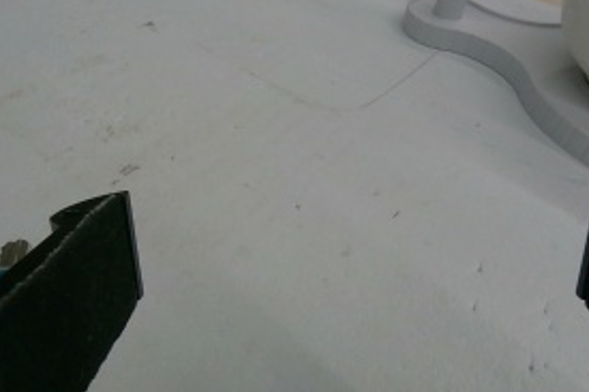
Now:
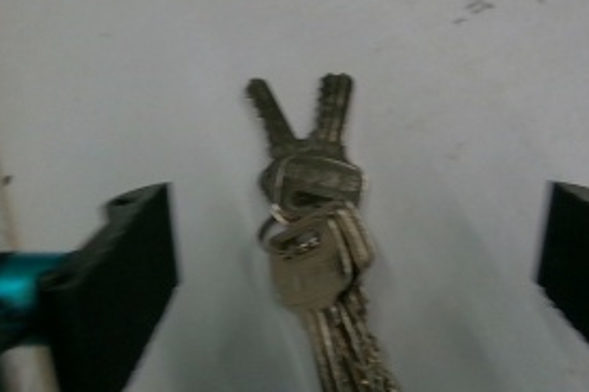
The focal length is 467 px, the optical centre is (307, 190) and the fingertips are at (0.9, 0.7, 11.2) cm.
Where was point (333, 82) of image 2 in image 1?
[10, 248]
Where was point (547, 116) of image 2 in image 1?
[176, 232]
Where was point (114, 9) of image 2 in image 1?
out of view
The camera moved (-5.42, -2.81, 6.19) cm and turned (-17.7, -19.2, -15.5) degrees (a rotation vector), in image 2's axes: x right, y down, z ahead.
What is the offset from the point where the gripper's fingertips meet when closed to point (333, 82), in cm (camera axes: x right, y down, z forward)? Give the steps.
Match in image 1: (10, 248)
Lens distortion: small
With the camera's turn undone = (10, 248) rotated by (17.7, 19.2, 15.5) degrees = (205, 51)
Shift in x = 205 − 333 = -128 px
Pixels from centre = 205 − 307 = -102 px
Depth = (focal length × move right − pixels from centre × move ahead) ÷ shift = (467 × (-5.42) − (-102) × 6.19) ÷ (-128) = (-2531.14 − (-631.38)) ÷ (-128) = -1899.76 ÷ (-128) = 14.8 cm
Right of the camera = (x − centre x) × depth ÷ focal length = (333 − 307) × 14.8 ÷ 467 = 0.8 cm
Down from the camera = (y − centre y) × depth ÷ focal length = (82 − 190) × 14.8 ÷ 467 = -3.4 cm
From the fingertips = (right, down, depth) − fingertips = (0.8, -3.4, 14.8) − (0.9, 0.7, 11.2) = (-0.1, -4.1, 3.6) cm
Would the fingertips close on that exact spot? no
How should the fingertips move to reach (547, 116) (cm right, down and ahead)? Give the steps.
Match in image 1: (176, 232)
Lens distortion: small
With the camera's turn undone = (176, 232) rotated by (17.7, 19.2, 15.5) degrees = (347, 72)
Shift in x = 347 − 547 = -200 px
Pixels from centre = 347 − 307 = 40 px
Depth = (focal length × move right − pixels from centre × move ahead) ÷ shift = (467 × (-5.42) − 40 × 6.19) ÷ (-200) = (-2531.14 − 247.6) ÷ (-200) = -2778.74 ÷ (-200) = 13.9 cm
Right of the camera = (x − centre x) × depth ÷ focal length = (547 − 307) × 13.9 ÷ 467 = 7.1 cm
Down from the camera = (y − centre y) × depth ÷ focal length = (116 − 190) × 13.9 ÷ 467 = -2.2 cm
From the fingertips = (right, down, depth) − fingertips = (7.1, -2.2, 13.9) − (0.9, 0.7, 11.2) = (6.2, -2.9, 2.7) cm
Would the fingertips close on that exact spot? no
